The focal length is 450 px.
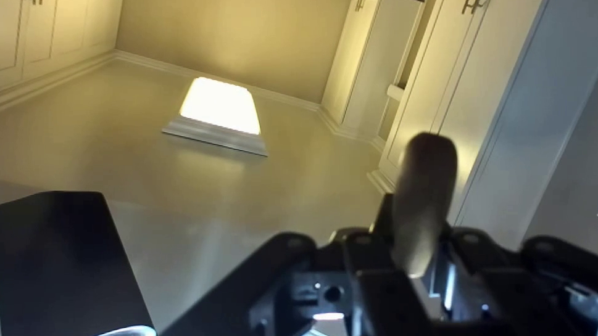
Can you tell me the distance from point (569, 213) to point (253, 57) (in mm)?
3016

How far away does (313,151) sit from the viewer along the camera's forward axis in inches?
110.17

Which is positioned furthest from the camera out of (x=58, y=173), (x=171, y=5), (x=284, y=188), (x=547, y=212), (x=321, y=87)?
(x=321, y=87)

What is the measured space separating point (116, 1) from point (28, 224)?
3.166m

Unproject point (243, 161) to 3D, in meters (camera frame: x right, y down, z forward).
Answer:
(-0.263, -0.029, 2.179)

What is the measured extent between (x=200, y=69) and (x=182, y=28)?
1.162 feet

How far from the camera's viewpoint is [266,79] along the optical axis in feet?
13.480

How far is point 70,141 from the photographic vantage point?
1.773m

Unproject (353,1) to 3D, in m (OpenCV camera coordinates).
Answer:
(0.480, -1.463, 4.002)

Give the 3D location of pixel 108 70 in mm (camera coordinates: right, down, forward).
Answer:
(-1296, -666, 3196)

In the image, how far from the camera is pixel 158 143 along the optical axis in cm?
206.3

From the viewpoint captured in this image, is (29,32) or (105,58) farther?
(105,58)

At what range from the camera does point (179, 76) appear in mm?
3719

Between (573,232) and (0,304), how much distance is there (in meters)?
1.686

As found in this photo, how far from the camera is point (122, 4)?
3.641 metres

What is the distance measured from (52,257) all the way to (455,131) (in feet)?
5.504

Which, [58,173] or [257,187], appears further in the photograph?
[257,187]

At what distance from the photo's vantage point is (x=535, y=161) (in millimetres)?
1704

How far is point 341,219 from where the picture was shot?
185.2 centimetres

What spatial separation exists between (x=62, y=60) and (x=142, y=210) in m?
1.541

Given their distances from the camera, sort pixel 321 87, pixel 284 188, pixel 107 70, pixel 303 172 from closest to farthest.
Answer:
pixel 284 188, pixel 303 172, pixel 107 70, pixel 321 87

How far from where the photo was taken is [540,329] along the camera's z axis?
83 mm

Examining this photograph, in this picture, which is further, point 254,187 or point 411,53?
point 411,53
